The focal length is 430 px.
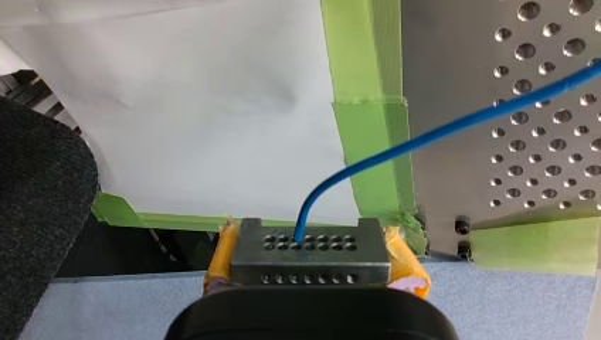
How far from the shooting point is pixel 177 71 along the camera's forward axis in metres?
0.288

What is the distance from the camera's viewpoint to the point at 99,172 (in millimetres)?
409

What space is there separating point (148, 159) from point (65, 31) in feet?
0.379

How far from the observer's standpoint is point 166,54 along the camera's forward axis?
0.921ft

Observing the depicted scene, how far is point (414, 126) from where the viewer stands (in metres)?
0.257

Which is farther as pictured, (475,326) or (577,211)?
(475,326)

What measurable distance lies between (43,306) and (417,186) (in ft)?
1.317

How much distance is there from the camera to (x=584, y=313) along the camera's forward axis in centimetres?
34.8

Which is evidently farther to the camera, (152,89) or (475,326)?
(475,326)

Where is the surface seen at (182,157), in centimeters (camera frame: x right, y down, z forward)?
(-10.0, -2.0, 35.4)

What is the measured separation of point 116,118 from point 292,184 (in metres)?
0.157

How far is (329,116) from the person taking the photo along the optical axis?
269 millimetres

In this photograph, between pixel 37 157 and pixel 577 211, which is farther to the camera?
pixel 37 157

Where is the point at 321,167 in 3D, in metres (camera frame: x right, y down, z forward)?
(0.013, -0.010, 0.307)

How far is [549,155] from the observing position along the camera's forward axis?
247mm

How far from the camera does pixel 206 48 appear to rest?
0.264 metres

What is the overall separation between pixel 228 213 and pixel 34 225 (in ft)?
0.504
